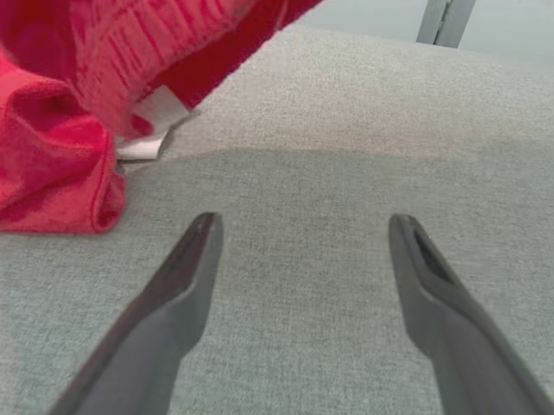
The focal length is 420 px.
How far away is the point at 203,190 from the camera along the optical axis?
218mm

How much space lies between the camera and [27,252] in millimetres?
186

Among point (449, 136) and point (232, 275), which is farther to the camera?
point (449, 136)

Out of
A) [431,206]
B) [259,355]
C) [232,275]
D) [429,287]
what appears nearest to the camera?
[429,287]

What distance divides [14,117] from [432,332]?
176 millimetres

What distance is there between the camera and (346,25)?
693 millimetres

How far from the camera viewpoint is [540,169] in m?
0.253

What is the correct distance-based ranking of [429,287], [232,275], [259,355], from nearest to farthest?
[429,287]
[259,355]
[232,275]

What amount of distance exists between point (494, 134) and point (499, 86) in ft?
0.293

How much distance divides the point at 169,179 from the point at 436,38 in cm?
64.6

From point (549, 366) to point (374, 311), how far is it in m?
0.075

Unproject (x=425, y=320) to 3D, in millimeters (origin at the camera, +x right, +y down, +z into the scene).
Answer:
(29, 22, 79)

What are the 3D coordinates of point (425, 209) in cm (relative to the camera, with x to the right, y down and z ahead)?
(8.1, 0.1, 22.0)

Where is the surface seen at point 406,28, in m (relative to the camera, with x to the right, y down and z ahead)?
(0.223, -0.307, 0.692)

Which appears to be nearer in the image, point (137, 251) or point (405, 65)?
point (137, 251)

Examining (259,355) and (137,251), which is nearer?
(259,355)

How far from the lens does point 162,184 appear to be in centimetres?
21.9

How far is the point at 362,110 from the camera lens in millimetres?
284

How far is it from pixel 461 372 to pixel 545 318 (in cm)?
15.0

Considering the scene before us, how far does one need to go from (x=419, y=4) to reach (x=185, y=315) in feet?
2.396

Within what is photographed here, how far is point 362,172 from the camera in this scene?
237 millimetres

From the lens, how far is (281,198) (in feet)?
0.716

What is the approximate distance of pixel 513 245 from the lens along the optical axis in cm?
20.7
